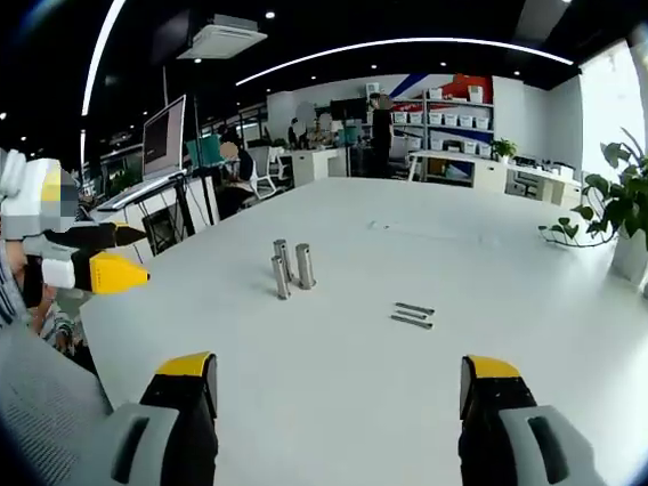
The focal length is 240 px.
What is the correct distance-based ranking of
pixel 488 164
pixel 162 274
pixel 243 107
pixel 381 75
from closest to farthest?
1. pixel 162 274
2. pixel 488 164
3. pixel 381 75
4. pixel 243 107

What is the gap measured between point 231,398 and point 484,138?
5487 millimetres

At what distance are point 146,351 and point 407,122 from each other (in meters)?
5.567

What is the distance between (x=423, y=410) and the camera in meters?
0.160

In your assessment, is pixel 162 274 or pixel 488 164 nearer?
pixel 162 274

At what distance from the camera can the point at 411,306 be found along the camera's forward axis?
291 mm

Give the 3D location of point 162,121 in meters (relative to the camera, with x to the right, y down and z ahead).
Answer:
(-0.564, -0.431, 0.625)

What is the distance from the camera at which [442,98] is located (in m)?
4.019

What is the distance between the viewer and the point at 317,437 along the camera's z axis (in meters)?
0.149

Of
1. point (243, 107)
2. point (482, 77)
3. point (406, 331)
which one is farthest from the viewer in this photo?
point (243, 107)

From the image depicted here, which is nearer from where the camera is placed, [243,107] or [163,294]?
[163,294]

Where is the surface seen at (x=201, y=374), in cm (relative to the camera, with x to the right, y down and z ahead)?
(-7.0, 7.4, 10.9)

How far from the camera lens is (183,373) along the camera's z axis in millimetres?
107

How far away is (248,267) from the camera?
0.421 m

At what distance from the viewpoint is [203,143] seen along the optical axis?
1.665 meters

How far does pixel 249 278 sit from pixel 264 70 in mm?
5561

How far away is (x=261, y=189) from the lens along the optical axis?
2723mm

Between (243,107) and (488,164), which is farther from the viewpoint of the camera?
(243,107)

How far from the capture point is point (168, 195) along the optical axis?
5.311 feet

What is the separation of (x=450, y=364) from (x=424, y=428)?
0.257 ft

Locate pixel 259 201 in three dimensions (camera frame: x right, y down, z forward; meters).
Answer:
(-0.725, -0.472, 2.631)

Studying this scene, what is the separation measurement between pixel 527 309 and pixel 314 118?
5709mm

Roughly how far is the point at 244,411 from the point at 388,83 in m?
6.128
